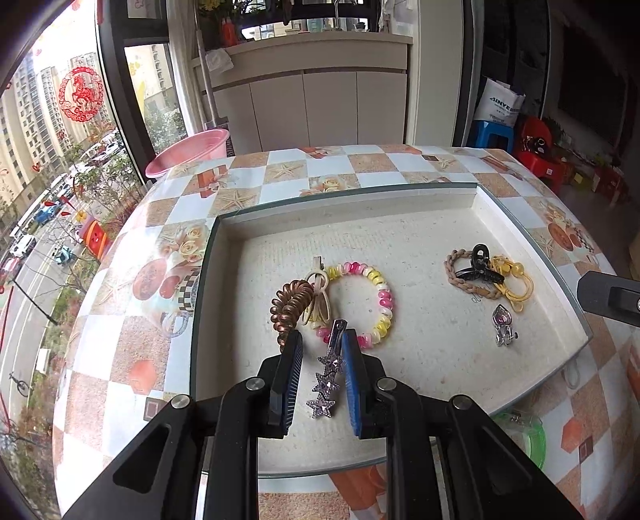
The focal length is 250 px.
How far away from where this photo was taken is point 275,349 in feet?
0.53

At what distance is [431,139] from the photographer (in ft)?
3.88

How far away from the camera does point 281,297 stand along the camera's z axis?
158mm

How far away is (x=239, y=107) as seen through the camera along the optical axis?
1.08 meters

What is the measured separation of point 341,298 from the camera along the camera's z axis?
184mm

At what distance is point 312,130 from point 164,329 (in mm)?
1397

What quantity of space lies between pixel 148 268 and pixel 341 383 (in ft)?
0.73

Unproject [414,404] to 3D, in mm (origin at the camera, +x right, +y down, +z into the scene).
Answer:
(29, 41, 66)

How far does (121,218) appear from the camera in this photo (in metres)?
0.74

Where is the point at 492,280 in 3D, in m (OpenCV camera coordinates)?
(0.140, 0.005, 0.170)

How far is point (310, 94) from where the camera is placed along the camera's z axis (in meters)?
1.08

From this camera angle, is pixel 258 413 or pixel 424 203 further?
pixel 424 203

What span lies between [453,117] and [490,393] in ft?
4.86

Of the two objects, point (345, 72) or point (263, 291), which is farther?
point (345, 72)

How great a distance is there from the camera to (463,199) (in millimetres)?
244

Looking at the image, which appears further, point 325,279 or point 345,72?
point 345,72

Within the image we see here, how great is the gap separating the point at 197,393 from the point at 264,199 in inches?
9.16
